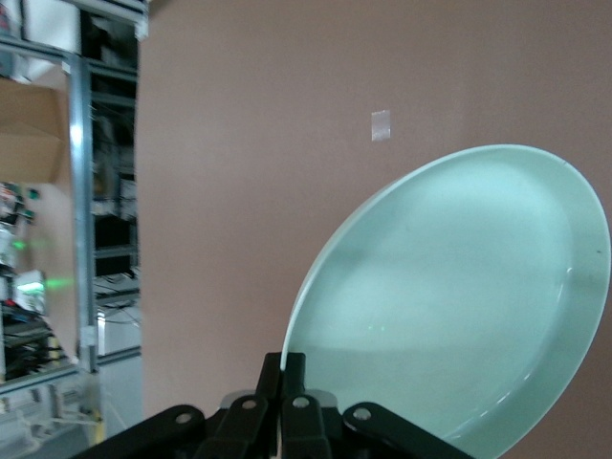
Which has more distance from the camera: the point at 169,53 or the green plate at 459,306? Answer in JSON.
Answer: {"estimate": "point at 169,53"}
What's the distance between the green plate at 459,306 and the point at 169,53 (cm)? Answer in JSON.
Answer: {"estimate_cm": 75.3}
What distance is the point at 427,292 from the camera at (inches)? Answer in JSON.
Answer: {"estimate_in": 6.6}
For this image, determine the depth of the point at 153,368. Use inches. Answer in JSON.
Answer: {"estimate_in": 35.2}
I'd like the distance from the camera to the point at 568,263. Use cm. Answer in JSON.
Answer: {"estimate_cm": 18.5}
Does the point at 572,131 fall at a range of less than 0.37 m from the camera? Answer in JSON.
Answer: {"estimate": true}
